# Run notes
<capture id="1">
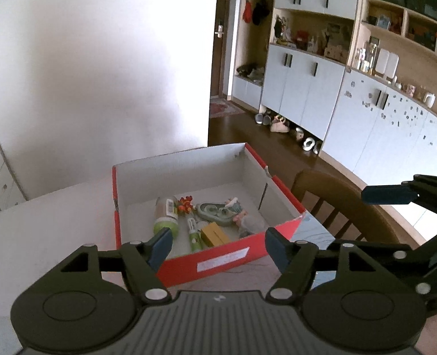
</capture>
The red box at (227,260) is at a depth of 11.2 inches.
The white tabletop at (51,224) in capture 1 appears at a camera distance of 13.5 inches.
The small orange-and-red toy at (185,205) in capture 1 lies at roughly 15.3 inches from the camera.
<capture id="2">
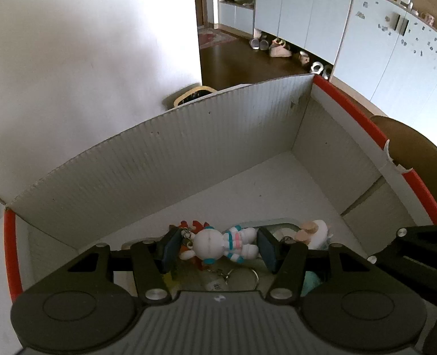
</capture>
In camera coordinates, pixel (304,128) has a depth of 7.7 inches.
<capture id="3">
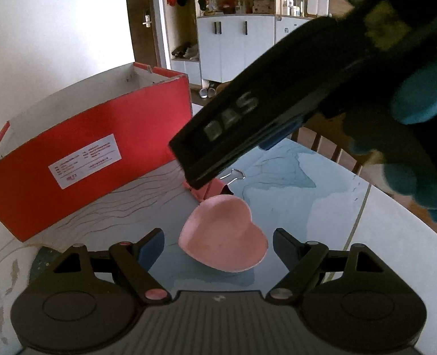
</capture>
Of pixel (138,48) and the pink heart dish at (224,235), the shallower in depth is the pink heart dish at (224,235).
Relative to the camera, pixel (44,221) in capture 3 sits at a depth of 7.1 inches.
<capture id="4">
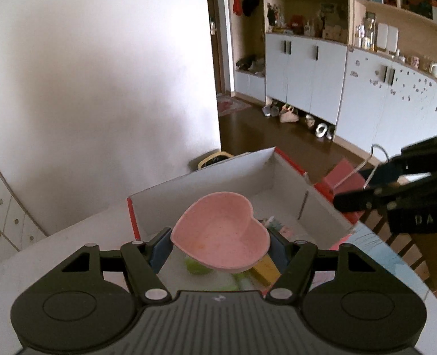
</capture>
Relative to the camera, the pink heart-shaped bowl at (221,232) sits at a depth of 5.7 inches.
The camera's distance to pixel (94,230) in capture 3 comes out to 7.4 inches.
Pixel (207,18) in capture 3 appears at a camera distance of 68.1 inches.
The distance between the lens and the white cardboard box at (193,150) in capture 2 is 6.1 inches.
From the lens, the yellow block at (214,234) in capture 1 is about 13.2 inches away.
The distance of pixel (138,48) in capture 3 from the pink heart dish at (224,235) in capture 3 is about 111.3 inches.
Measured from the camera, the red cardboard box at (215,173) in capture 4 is 13.6 inches away.
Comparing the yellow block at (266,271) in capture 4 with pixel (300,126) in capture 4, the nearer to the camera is the yellow block at (266,271) in capture 4.
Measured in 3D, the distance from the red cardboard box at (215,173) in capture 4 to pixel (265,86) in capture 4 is 87.5 inches.
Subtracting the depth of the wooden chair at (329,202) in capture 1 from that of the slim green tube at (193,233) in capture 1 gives -6.0 inches.
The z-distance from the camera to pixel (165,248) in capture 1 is 4.7 inches.
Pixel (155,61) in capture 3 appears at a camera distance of 98.3 inches.
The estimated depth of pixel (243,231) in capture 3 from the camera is 6.0 inches.
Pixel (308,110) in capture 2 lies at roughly 7.0 inches from the camera.
